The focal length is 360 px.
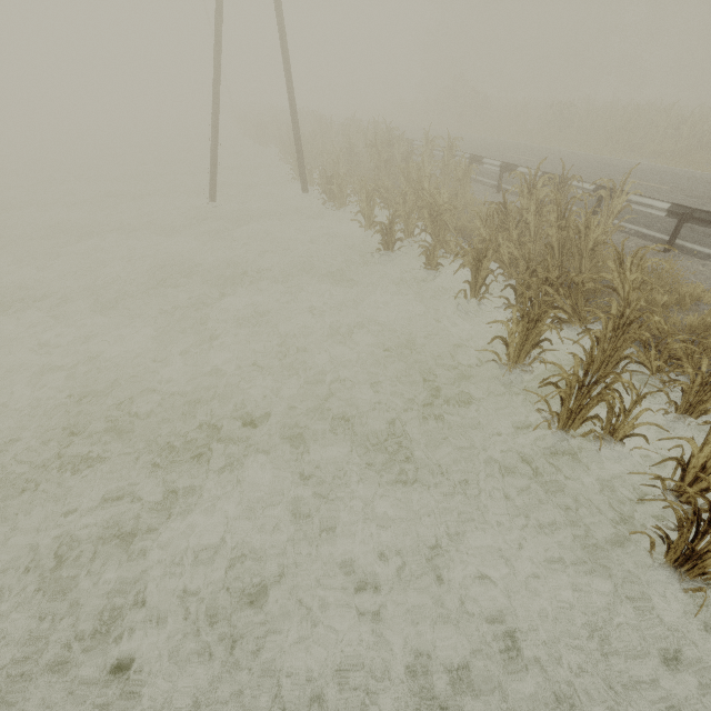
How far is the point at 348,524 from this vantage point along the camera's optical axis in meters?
4.26

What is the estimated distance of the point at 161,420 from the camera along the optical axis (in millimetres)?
5754

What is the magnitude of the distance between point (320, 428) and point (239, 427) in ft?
4.21

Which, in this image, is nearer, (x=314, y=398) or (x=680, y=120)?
(x=314, y=398)

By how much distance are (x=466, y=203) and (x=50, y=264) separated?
43.3ft

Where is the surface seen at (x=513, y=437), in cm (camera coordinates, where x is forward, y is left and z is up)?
(517, -230, -119)

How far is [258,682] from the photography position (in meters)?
3.17

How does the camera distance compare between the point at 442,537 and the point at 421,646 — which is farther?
the point at 442,537

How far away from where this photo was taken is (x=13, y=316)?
28.3 ft

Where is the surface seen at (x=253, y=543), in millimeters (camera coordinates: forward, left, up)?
(4133, 1182, -2189)

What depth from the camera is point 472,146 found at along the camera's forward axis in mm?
19547

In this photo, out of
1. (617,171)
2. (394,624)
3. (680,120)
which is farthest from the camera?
(680,120)

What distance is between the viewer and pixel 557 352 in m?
6.61

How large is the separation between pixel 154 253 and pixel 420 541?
38.4ft

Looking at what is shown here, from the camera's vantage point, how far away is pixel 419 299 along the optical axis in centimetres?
851

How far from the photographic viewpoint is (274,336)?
755 cm

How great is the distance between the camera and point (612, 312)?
4.92 metres

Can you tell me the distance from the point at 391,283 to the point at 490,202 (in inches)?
114

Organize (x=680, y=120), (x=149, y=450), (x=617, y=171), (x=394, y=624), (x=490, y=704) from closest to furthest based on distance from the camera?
(x=490, y=704) < (x=394, y=624) < (x=149, y=450) < (x=617, y=171) < (x=680, y=120)

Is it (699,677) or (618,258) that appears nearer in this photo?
(699,677)

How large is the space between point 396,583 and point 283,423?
2.75 metres

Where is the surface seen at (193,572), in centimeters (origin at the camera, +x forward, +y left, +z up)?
(392, 178, -239)
